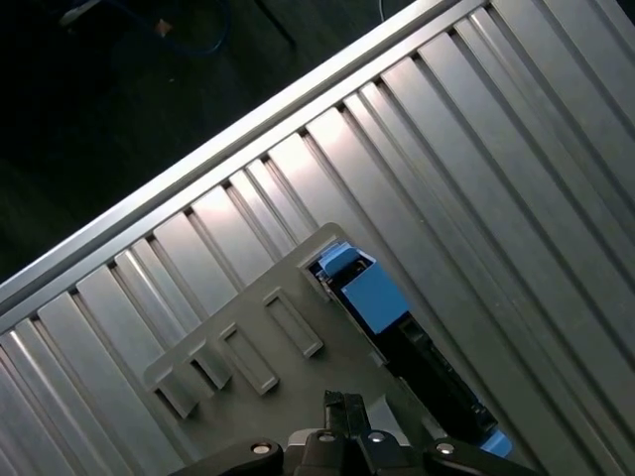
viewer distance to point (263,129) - 0.33m
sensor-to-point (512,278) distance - 0.33m
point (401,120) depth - 0.34m
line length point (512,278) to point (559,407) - 0.12m
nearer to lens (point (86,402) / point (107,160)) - point (86,402)
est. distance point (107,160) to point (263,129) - 1.04m
